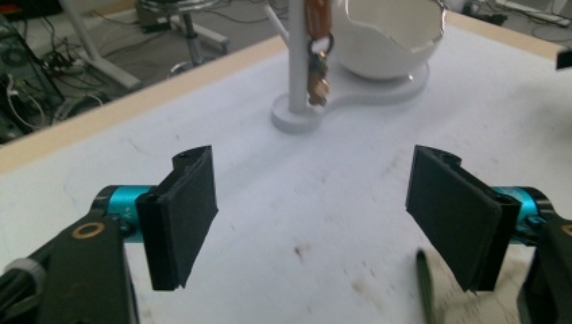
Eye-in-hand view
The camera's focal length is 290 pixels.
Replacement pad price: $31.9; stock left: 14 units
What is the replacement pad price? $31.9
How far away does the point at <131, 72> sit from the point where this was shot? about 153 cm
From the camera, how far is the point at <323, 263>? about 22 cm
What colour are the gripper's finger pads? Black
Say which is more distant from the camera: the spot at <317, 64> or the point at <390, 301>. the spot at <317, 64>
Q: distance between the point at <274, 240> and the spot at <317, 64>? about 17 cm
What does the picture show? Two black gripper fingers reach over a marked white table, with a white stand holding a hanging brown item and a white bowl-like object behind them.
